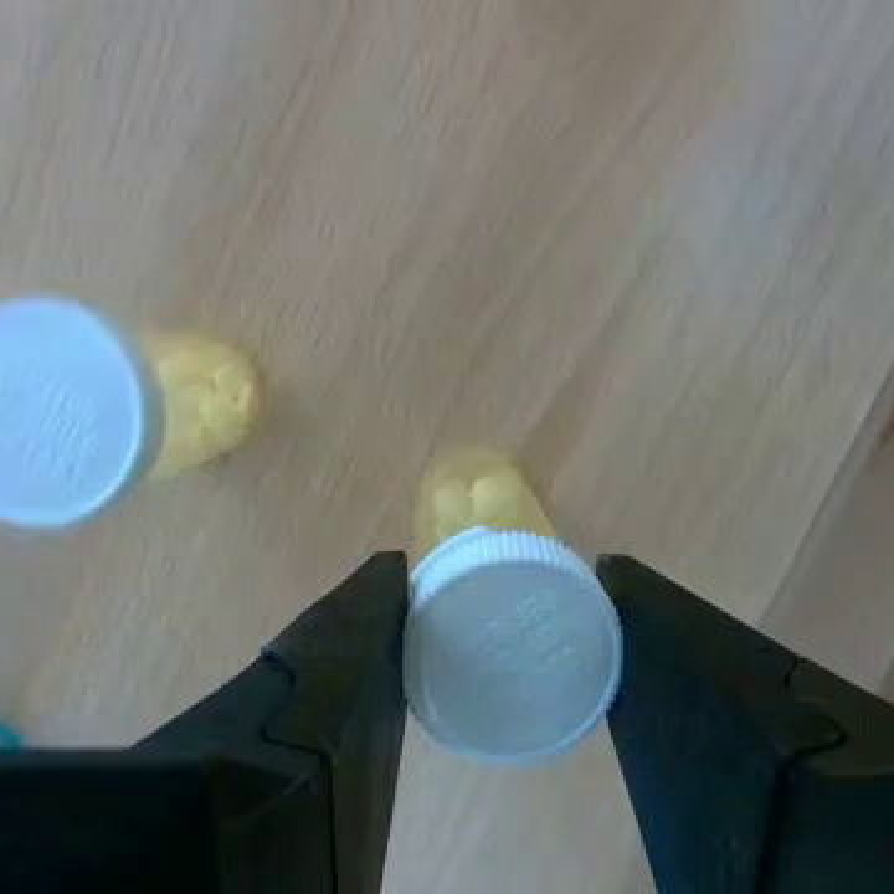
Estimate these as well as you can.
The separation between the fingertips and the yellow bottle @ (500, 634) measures 2.2 cm.
